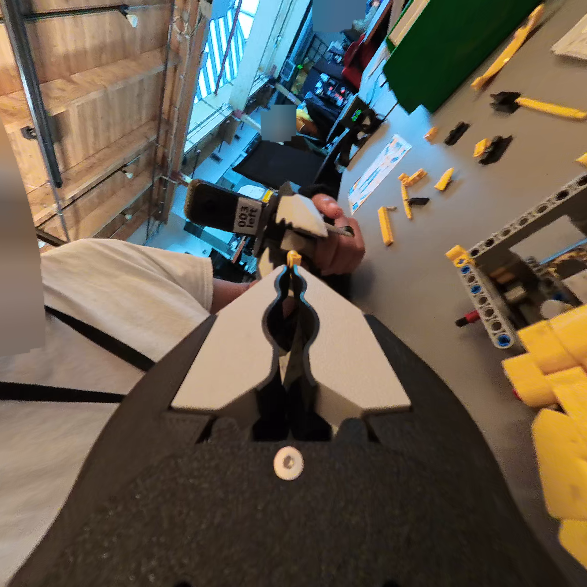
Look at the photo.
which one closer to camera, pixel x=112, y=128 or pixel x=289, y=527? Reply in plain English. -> The nearer one is pixel x=289, y=527.
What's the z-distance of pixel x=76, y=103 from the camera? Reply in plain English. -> Somewhere near 3.0 metres.
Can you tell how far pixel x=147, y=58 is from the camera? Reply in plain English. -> Looks like 3.9 metres.
